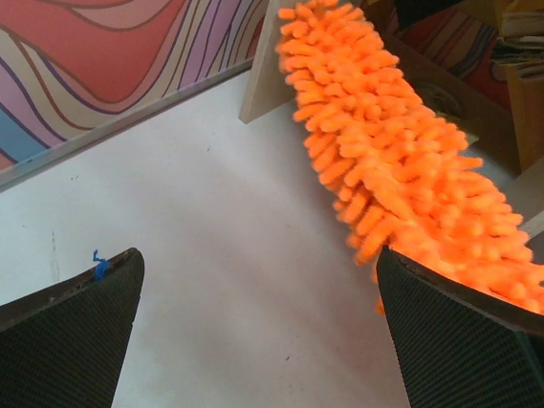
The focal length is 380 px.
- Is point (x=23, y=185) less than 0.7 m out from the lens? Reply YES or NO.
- YES
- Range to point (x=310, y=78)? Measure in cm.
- approximately 26.0 cm
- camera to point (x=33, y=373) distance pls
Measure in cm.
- approximately 7.7 cm
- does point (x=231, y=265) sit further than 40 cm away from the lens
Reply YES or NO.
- NO
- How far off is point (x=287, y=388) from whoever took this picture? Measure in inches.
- approximately 10.0 in
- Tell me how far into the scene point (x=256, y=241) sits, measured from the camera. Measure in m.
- approximately 0.316 m
